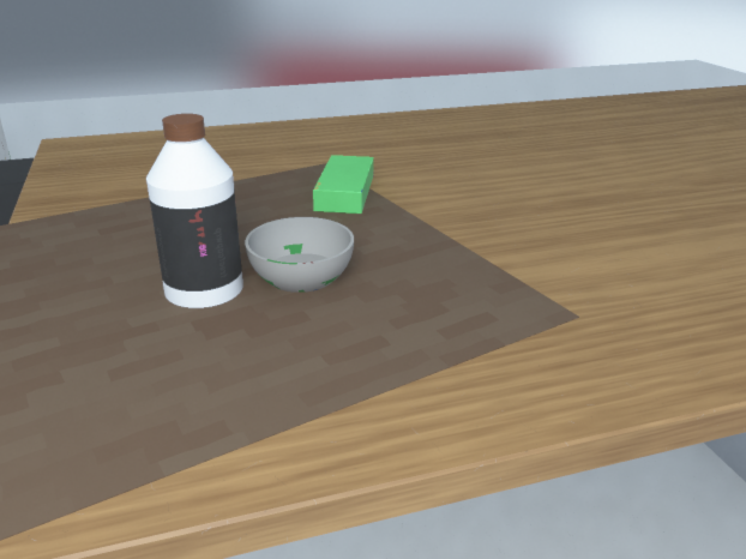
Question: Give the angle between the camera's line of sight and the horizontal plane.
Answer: 29°

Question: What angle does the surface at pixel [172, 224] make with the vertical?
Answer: 0°

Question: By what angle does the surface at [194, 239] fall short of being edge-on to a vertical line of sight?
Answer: 0°

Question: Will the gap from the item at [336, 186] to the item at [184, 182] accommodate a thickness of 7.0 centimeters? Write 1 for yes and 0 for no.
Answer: 1

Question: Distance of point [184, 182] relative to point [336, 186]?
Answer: 23.9 centimeters

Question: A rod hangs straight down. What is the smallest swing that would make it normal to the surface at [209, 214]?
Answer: 90°

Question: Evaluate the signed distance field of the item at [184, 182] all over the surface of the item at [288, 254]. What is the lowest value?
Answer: 0.5 centimeters

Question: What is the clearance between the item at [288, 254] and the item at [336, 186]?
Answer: 9.3 centimeters

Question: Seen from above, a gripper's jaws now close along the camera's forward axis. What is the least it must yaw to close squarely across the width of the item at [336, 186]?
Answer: 84°

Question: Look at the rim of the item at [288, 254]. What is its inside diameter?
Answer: 8.7 centimeters

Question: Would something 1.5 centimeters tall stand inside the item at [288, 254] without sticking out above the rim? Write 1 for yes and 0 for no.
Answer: 1

